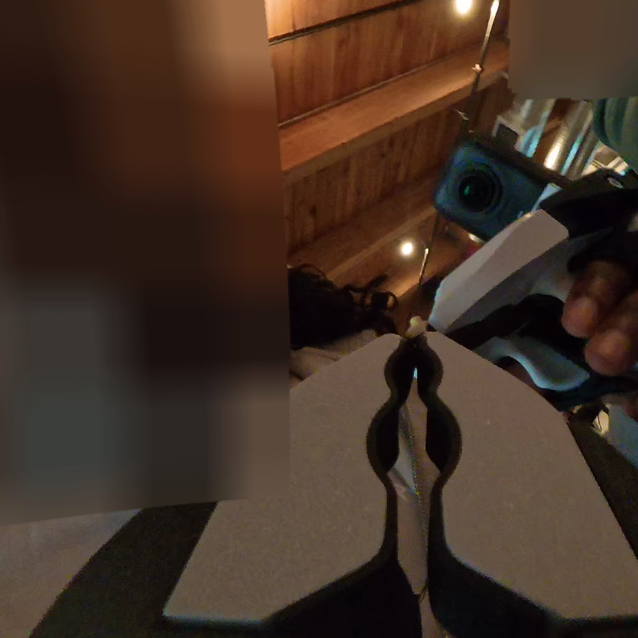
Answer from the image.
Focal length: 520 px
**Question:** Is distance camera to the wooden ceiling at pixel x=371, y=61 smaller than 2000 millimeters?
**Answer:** no

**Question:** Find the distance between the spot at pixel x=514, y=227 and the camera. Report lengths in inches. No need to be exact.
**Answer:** 6 inches

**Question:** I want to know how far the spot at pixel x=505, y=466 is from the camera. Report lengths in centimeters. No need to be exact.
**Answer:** 8 centimeters

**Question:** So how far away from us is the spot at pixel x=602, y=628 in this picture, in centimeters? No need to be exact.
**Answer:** 5 centimeters

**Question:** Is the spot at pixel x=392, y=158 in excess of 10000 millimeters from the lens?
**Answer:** no

